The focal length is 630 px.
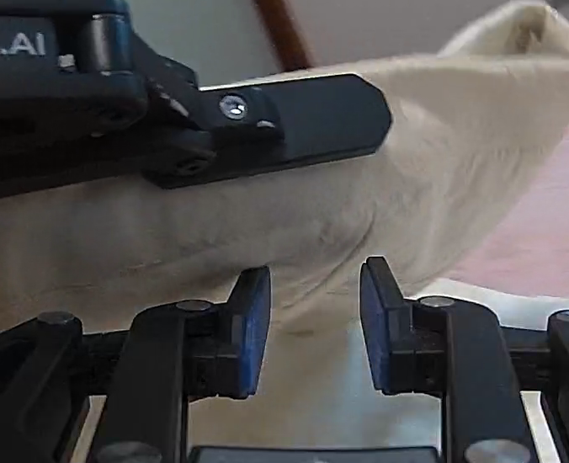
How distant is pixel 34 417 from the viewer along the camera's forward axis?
7.0 centimetres

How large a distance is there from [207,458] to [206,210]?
3.08 inches

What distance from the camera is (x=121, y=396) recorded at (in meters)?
0.074

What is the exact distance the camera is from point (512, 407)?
0.070 meters

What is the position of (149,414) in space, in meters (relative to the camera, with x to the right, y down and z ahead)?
(-0.016, 0.022, 0.070)

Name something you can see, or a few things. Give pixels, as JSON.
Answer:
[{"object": "pants", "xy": [474, 141]}]

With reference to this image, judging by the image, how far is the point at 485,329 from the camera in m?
0.090

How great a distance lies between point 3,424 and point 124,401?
1.5 cm

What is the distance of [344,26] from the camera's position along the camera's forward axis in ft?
5.757

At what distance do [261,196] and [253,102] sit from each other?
2.6 cm

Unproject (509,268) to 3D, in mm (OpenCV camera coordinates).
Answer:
(139, 26, 374)

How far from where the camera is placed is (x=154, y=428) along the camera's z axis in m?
0.068

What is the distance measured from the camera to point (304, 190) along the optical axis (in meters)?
0.144

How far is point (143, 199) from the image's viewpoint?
0.129m

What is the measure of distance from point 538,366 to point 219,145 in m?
0.070
